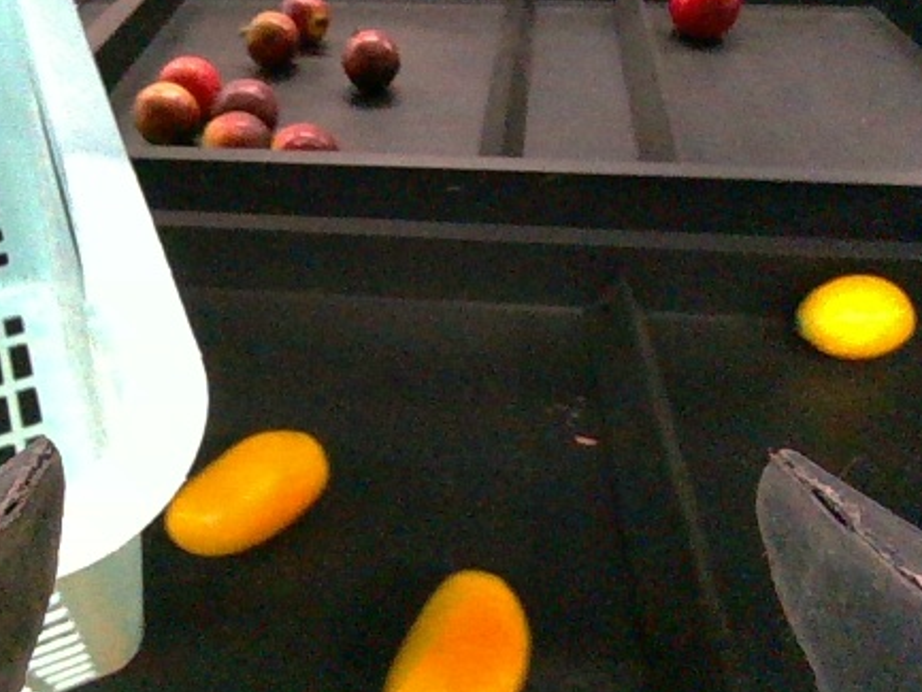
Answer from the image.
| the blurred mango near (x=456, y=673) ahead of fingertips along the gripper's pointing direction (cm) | 20.9 |
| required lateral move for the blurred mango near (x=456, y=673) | right |
